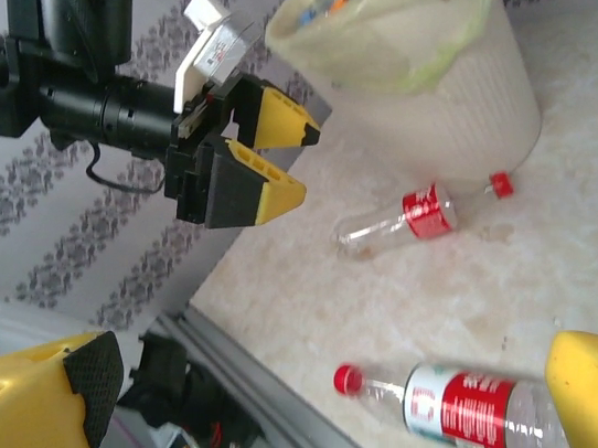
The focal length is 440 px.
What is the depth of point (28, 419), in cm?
6.7
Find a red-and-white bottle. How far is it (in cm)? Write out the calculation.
Location: (425, 214)
Opposite edges: (337, 245), (511, 182)
Size in the image = √((511 − 337)² + (245 − 182)²) = 185 px
Actual size ≈ 23.7 cm
Distance = focal length × actual size / size in the image = 440 × 23.7 / 185 = 56.4 cm
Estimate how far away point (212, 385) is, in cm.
57.8
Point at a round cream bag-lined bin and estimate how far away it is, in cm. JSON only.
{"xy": [417, 63], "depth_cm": 43.2}
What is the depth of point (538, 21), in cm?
73.1
